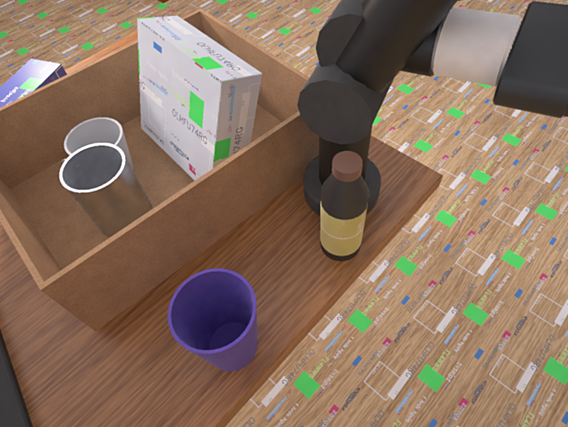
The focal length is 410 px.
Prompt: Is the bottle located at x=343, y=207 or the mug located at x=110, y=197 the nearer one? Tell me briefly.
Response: The bottle, by the look of it.

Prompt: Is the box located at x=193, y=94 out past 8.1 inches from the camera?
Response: Yep

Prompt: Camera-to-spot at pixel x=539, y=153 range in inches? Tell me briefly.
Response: Approximately 56.5 inches.

